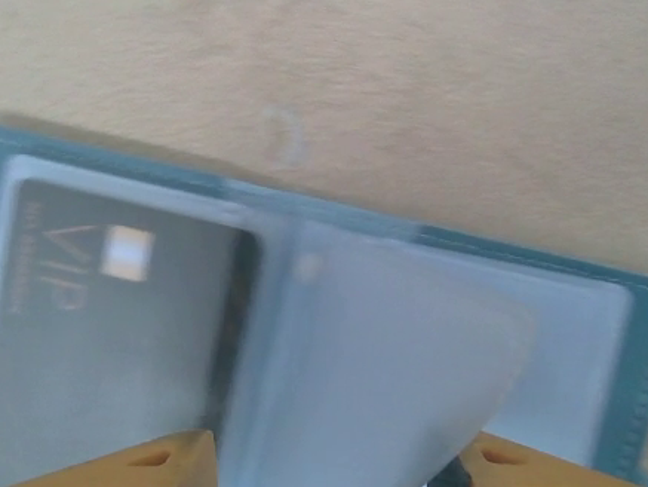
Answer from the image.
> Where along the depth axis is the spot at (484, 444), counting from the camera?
The depth is 84 millimeters.
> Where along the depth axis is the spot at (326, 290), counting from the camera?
The depth is 125 millimeters.
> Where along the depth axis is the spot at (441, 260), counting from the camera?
The depth is 123 millimeters.
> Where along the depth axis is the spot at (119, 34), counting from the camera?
The depth is 129 millimeters.
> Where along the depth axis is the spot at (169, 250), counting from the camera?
The depth is 126 millimeters.
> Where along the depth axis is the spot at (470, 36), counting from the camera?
The depth is 124 millimeters.
